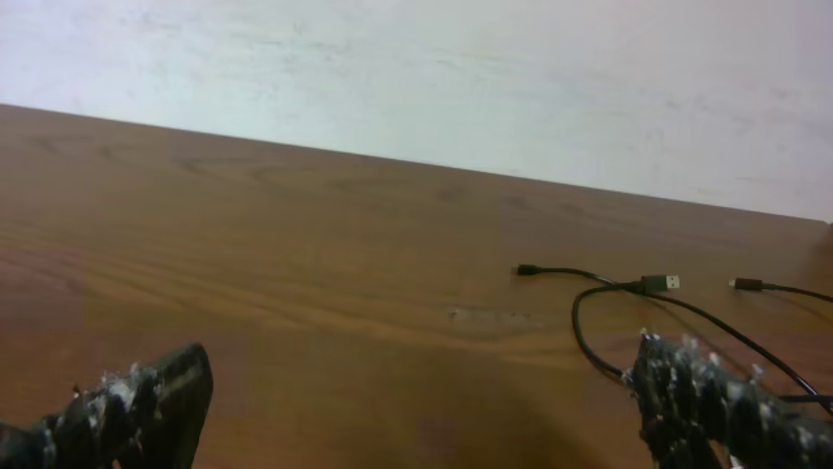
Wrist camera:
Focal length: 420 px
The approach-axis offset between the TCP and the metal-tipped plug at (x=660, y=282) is 280 mm.
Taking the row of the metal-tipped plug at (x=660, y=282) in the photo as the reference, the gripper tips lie below it.
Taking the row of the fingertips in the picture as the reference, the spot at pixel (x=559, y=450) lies below it.
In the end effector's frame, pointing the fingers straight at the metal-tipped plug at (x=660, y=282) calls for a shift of 238 mm to the right and 141 mm down.
